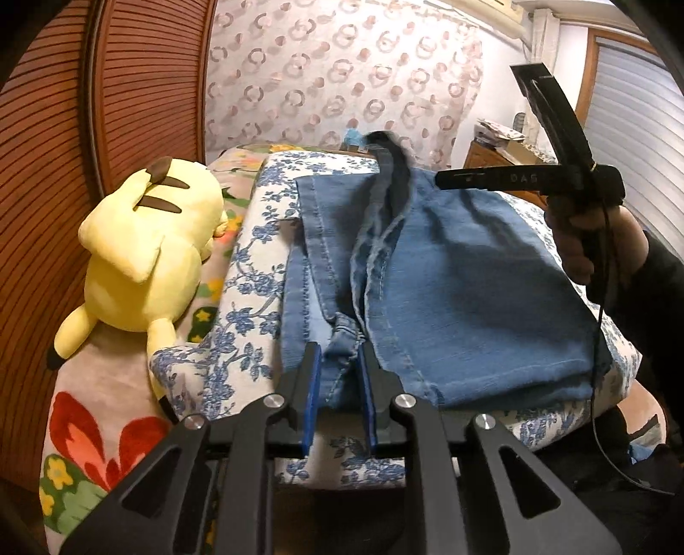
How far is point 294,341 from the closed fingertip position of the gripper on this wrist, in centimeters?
2.4

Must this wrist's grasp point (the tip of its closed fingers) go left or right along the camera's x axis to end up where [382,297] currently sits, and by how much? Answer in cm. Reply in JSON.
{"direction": "right", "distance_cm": 2.6}

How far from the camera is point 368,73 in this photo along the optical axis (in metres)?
1.53

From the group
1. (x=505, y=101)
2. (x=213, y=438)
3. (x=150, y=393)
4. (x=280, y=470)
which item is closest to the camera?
(x=213, y=438)

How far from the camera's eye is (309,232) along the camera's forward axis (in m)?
0.21

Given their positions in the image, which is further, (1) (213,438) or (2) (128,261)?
(2) (128,261)

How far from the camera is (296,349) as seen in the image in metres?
0.13

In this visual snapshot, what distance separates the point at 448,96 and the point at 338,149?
3.490 feet

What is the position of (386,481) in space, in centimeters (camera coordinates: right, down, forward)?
(2.4, 10.0, 10.5)

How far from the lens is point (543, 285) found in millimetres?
194

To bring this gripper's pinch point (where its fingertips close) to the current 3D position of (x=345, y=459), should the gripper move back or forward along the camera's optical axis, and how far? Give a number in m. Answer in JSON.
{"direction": "back", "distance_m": 0.021}

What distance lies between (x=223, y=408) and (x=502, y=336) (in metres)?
0.18

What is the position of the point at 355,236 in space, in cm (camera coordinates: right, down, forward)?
(1.2, -3.7, 20.0)

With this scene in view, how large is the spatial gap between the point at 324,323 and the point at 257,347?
0.04 metres

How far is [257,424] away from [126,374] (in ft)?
1.40

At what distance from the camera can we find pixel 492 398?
0.12 metres

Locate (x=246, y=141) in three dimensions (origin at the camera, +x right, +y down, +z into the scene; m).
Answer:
(-0.762, -1.156, 1.809)

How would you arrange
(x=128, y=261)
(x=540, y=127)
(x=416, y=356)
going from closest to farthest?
(x=416, y=356) → (x=128, y=261) → (x=540, y=127)

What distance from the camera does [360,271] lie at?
161mm

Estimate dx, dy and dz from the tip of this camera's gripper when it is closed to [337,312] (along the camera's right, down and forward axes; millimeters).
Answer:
(-2, -19, 19)

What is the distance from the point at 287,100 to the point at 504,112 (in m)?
1.96

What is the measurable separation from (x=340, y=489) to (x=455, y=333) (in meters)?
0.11

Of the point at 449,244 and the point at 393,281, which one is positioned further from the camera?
the point at 449,244

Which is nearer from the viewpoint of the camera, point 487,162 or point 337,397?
point 337,397

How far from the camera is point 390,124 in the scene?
184.2cm

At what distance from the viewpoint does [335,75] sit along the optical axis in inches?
60.21

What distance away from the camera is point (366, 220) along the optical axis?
0.19 metres
